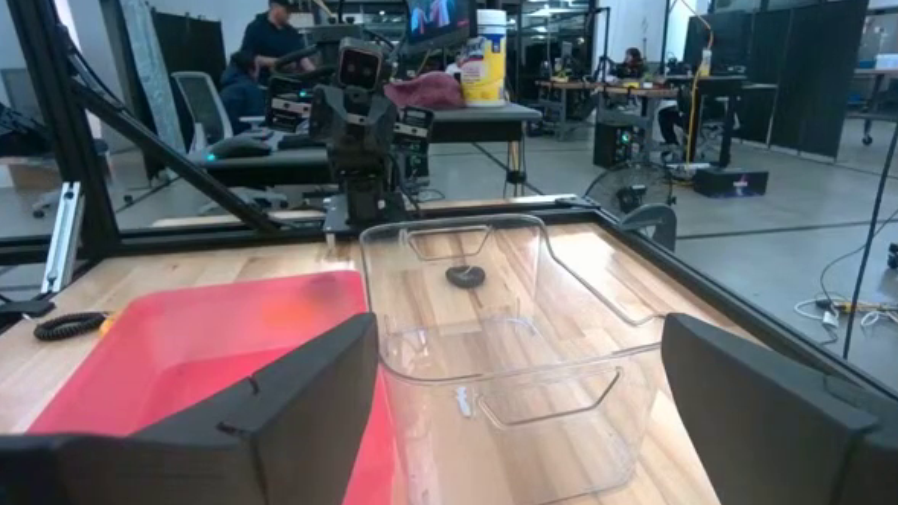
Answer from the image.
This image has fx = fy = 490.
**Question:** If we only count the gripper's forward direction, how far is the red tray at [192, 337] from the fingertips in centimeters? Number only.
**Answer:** 27.8

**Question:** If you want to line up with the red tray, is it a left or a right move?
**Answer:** left

